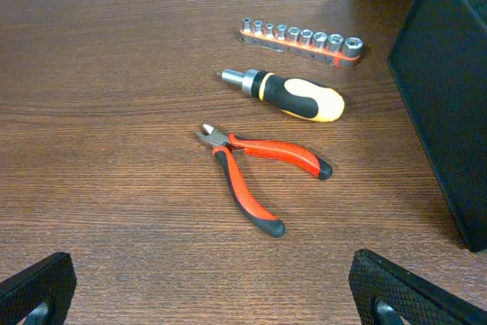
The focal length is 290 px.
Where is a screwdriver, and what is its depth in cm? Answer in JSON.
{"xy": [308, 100], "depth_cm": 22.5}
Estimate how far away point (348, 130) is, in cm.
23.8
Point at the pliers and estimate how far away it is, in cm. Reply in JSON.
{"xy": [284, 152], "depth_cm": 22.1}
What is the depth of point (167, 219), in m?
0.216
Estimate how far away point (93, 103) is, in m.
0.290
